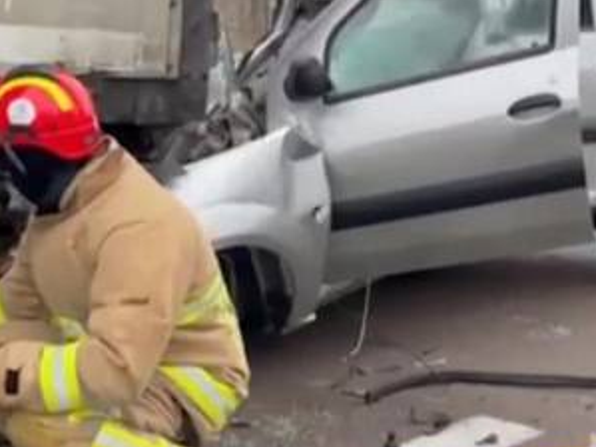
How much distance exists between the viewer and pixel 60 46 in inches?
168

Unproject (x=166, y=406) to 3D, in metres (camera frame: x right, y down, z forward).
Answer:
(-0.31, 0.43, 3.53)

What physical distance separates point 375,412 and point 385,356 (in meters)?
0.78

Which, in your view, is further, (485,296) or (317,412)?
(485,296)

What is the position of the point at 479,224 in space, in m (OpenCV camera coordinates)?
(0.71, 0.00, 5.81)

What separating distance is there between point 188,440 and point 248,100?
6.96ft

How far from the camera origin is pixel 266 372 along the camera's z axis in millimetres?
5813

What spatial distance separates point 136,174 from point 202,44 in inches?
48.9

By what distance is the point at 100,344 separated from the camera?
3197 mm

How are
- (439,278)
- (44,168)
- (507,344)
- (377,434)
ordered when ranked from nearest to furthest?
(44,168) → (377,434) → (507,344) → (439,278)

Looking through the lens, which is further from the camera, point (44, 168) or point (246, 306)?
point (246, 306)

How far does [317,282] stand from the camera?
5425 millimetres

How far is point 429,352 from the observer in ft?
20.2

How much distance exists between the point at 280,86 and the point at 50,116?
2263mm

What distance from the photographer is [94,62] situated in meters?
4.37

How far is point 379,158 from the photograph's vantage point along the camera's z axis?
553 centimetres

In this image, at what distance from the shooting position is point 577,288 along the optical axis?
7386mm

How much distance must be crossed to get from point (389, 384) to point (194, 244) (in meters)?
2.33

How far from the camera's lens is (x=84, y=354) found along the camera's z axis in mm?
3207

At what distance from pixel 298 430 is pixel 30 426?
1776 mm

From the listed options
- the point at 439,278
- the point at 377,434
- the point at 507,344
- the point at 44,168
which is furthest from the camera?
the point at 439,278

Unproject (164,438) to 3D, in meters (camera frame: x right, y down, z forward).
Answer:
(-0.32, 0.51, 3.52)

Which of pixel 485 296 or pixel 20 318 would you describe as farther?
pixel 485 296
